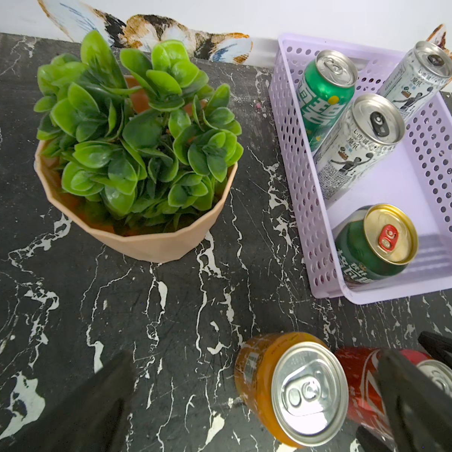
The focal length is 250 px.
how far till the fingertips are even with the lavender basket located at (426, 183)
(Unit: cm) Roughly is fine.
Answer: roughly 33cm
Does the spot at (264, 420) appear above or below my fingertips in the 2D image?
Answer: below
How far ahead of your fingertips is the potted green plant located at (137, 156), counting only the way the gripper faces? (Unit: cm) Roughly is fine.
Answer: roughly 10cm
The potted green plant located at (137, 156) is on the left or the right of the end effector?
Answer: left
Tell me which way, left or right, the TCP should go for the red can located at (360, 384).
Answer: right
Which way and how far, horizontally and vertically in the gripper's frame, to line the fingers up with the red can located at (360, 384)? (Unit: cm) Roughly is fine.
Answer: right by 9cm; down by 13cm
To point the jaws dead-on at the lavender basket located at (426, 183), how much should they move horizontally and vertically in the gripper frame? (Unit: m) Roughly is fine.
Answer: right by 0.27m; down by 0.05m
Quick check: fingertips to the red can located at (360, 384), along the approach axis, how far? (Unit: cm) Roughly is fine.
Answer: roughly 7cm
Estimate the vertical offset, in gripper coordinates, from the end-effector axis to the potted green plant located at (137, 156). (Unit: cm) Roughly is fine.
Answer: up by 5cm
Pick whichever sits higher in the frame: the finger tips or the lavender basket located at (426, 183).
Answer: the lavender basket located at (426, 183)
